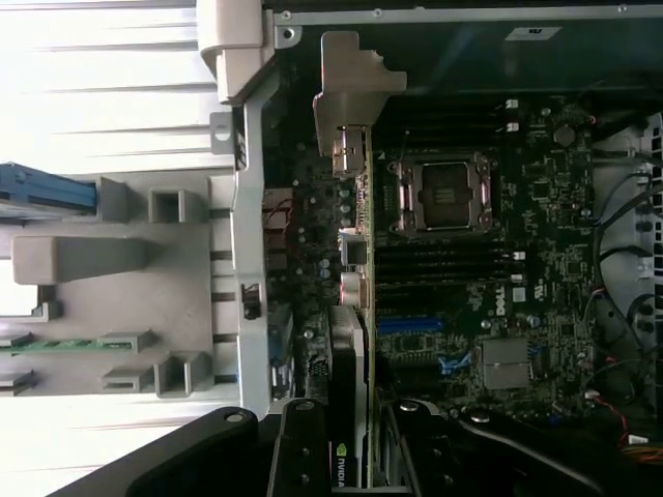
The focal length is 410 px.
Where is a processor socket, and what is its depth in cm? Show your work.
Pixel: (442, 188)
Edge pixels: (399, 198), (490, 193)
Apparent size = sqrt((490 - 399)**2 + (198 - 193)**2) = 91 px
Actual size ~ 8.4 cm
Depth = focal length * actual size / apparent size = 410 * 8.4 / 91 = 37.8 cm
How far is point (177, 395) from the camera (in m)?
0.353
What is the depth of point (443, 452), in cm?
8.3
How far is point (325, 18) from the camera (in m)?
0.220
